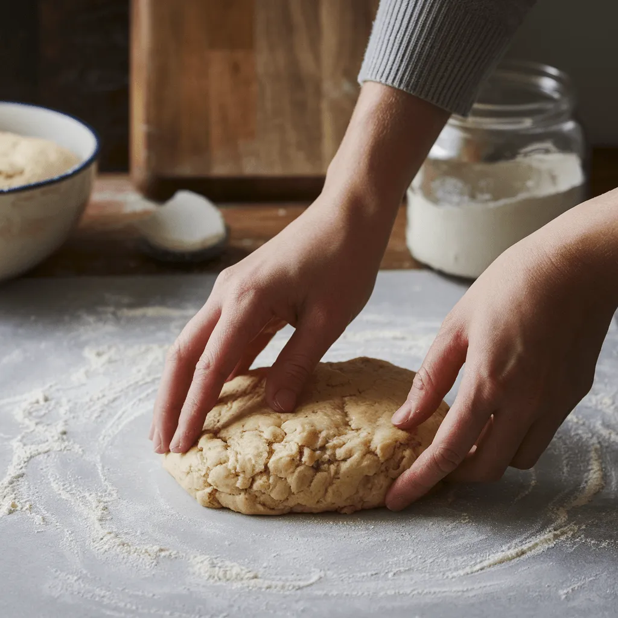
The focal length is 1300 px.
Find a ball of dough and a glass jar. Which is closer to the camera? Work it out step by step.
Ball of dough: pixel (305, 444), depth ≈ 73.5 cm
Glass jar: pixel (498, 172), depth ≈ 98.7 cm
Depths: 73.5 < 98.7
Closer to the camera: ball of dough
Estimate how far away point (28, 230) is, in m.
0.932
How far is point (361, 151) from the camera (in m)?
0.782
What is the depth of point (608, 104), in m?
1.195
